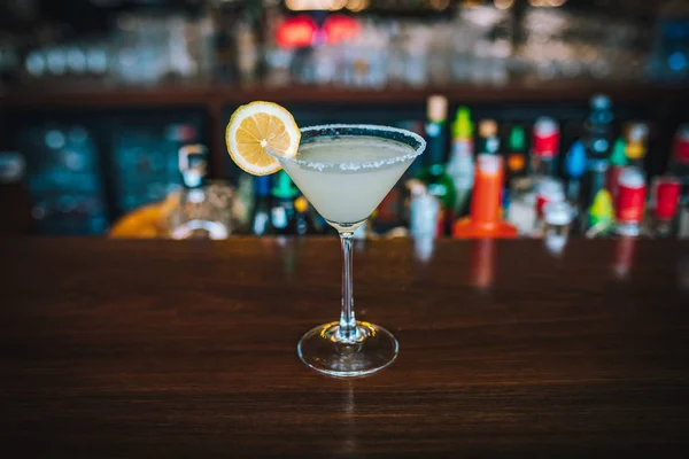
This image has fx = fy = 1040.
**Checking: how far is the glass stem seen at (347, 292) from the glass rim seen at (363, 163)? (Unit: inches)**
My estimate is 4.3in.

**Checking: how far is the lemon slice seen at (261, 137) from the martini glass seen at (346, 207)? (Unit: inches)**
My estimate is 3.1in.

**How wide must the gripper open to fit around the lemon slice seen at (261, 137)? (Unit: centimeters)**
roughly 5.3cm

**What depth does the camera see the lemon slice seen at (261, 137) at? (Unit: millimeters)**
Somewhere near 736mm.

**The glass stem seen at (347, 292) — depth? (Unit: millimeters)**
747mm from the camera.

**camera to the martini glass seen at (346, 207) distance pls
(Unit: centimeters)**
Estimated at 72.1cm.

